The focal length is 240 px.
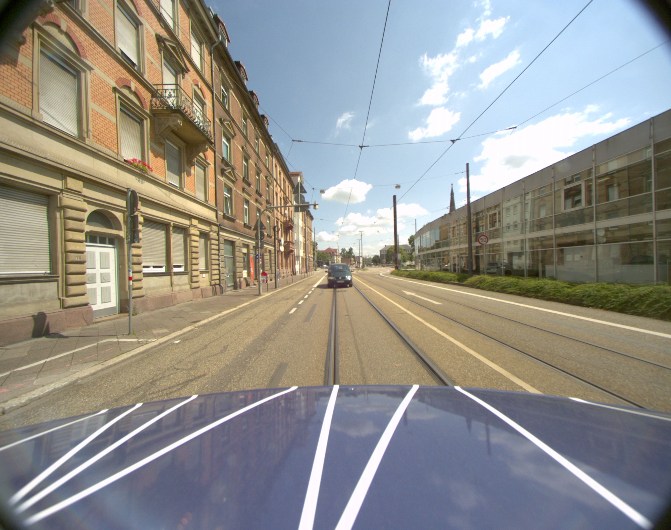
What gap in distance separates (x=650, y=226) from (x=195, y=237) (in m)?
20.1

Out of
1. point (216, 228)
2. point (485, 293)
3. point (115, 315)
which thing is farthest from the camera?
point (216, 228)

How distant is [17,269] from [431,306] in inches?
445

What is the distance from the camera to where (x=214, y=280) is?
42.7ft

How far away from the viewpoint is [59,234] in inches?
231

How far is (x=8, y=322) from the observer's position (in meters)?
4.91

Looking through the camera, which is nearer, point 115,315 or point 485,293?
point 115,315

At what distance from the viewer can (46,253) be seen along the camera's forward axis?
578 centimetres

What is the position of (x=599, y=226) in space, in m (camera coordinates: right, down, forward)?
(12.89, -2.02, 11.57)

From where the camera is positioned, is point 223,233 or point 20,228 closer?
point 20,228

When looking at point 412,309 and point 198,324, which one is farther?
point 412,309

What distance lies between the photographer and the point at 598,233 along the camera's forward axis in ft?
40.3

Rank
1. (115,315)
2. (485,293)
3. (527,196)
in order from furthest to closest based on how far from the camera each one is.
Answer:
(527,196) > (485,293) > (115,315)

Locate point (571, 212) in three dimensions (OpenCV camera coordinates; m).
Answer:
(12.87, -3.03, 12.94)

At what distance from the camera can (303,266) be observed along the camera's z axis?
158 feet

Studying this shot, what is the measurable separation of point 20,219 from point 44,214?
0.47 meters

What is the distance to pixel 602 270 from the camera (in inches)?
466

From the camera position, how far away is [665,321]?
5.71 metres

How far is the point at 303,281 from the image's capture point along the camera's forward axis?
27.0m

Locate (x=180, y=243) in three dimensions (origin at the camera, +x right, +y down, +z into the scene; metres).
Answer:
(-7.14, -1.11, 10.74)

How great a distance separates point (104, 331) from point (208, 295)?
5.95 meters

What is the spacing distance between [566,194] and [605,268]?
22.4 ft

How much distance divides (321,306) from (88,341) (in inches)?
259
